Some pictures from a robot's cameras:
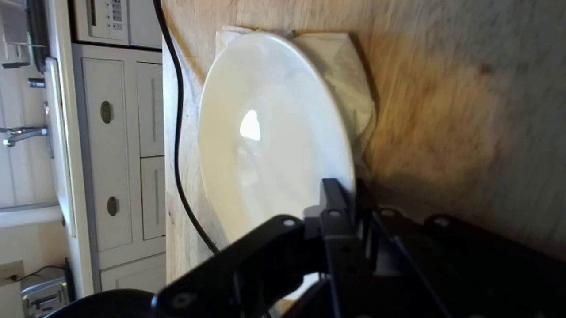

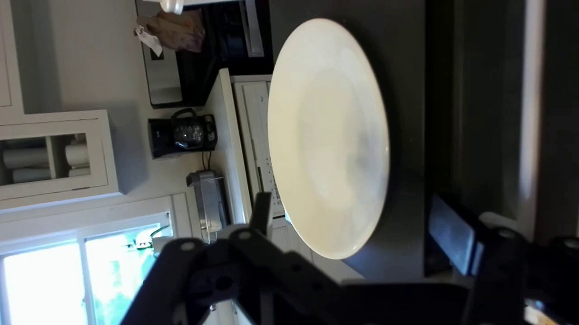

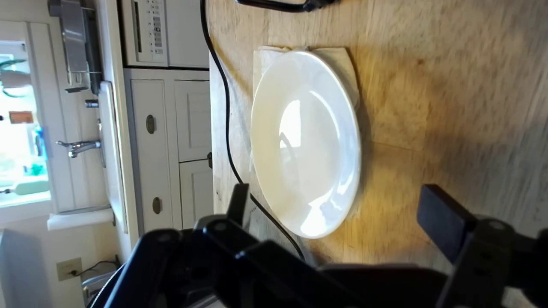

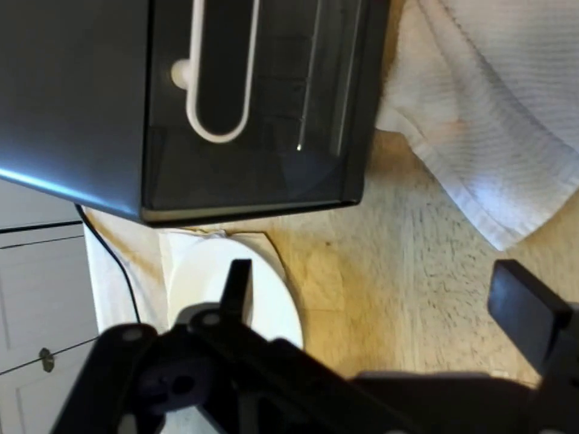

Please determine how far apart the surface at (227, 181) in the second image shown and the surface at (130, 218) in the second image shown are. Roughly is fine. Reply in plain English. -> The segment joining the surface at (227, 181) in the second image shown and the surface at (130, 218) in the second image shown has a length of 0.59 meters.
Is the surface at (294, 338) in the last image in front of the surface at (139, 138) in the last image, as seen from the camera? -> Nope.
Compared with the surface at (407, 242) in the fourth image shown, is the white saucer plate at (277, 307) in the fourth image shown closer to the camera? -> Nope.
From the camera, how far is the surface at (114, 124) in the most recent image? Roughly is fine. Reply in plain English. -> The estimated depth of the surface at (114, 124) in the most recent image from the camera is 0.18 meters.
